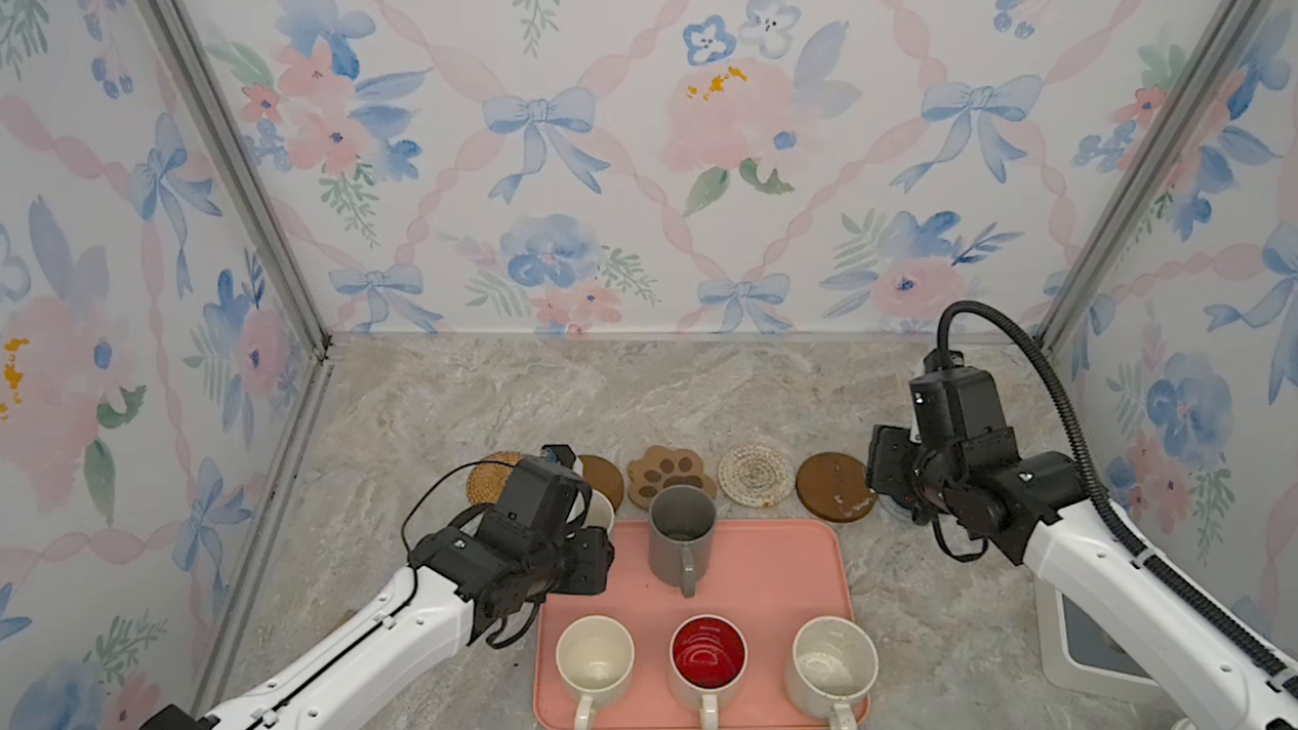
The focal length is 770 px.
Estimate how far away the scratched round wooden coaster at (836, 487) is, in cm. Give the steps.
Actual size ~ 11.3 cm
Edge pixels: (807, 458), (865, 516)
Size in pixels = sqrt((865 - 807)**2 + (516 - 458)**2) = 82 px
Depth = focal length * actual size / size in pixels = 770 * 11.3 / 82 = 106.1 cm
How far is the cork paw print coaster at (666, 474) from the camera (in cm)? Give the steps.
Actual size ~ 11.0 cm
Edge pixels: (628, 483), (705, 464)
Size in pixels = sqrt((705 - 628)**2 + (483 - 464)**2) = 79 px
Depth = focal length * actual size / size in pixels = 770 * 11.0 / 79 = 107.2 cm
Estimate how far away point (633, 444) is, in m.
1.10
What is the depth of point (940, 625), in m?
0.93
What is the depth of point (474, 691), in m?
0.88
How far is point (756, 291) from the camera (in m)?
1.20
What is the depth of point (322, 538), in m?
1.00
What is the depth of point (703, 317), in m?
1.24
